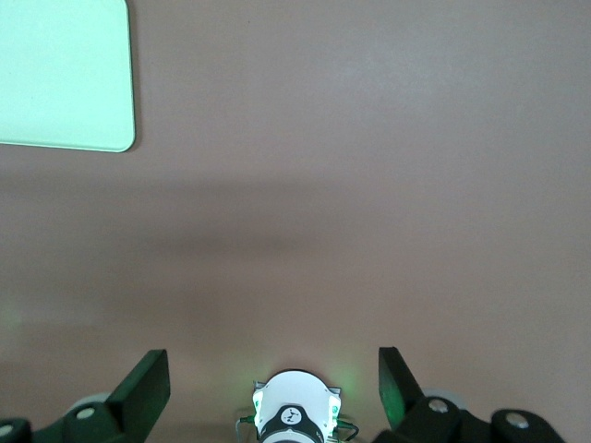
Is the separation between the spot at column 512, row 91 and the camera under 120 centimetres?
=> yes
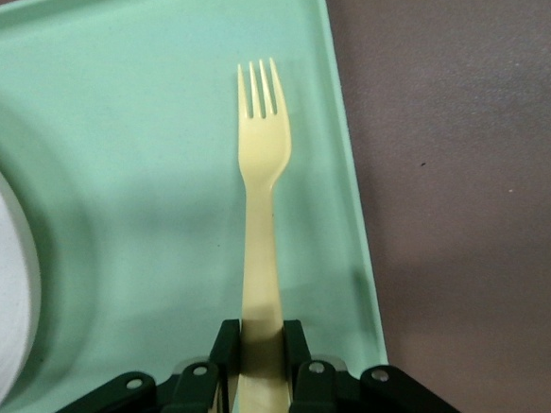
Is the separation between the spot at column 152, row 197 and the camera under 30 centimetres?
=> yes
